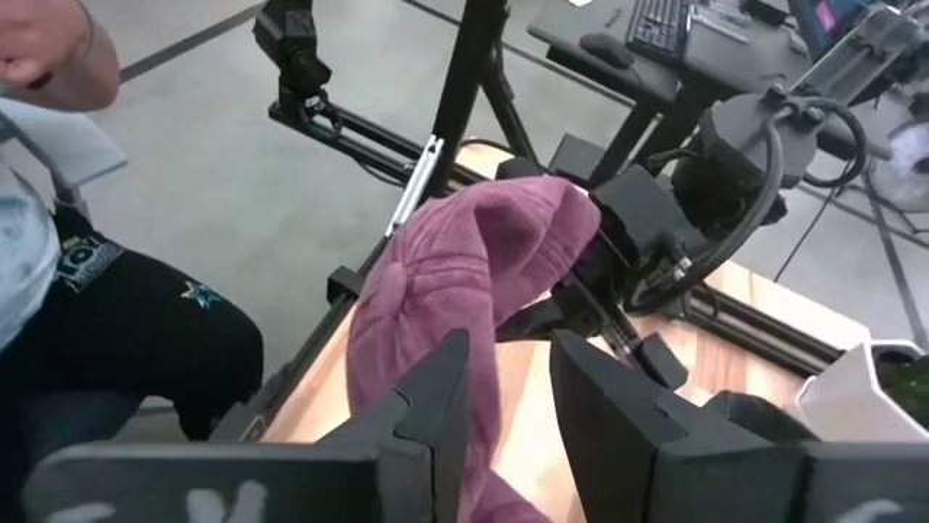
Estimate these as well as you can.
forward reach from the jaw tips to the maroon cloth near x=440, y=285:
2 cm.
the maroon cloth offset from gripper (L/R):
2 cm to the left.
